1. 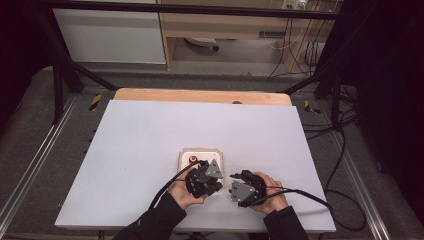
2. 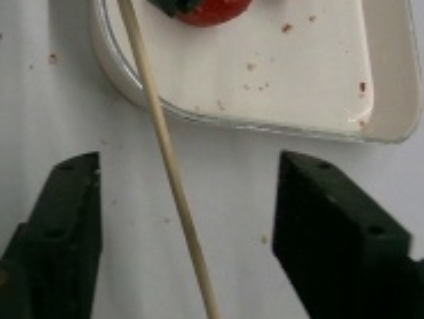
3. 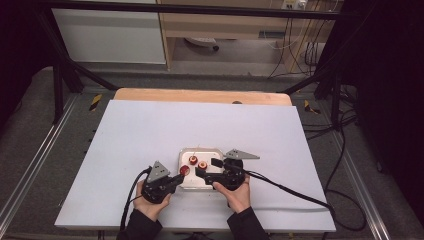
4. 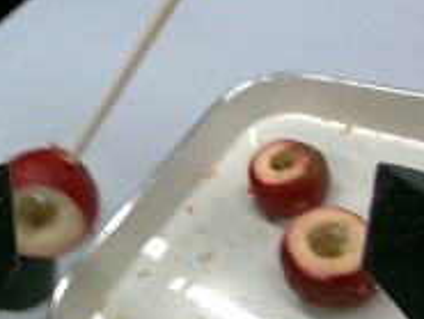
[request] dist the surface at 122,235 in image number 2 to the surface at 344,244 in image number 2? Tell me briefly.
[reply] About 74 mm apart.
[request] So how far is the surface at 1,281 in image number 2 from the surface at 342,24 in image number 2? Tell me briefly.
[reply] Around 191 mm.
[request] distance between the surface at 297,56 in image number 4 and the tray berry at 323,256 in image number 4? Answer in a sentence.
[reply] It comes to 133 mm.
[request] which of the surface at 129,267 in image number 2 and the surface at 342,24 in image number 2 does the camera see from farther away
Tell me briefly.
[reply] Probably the surface at 342,24 in image number 2.
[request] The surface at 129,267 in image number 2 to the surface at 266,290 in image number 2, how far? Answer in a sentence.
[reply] My estimate is 54 mm.
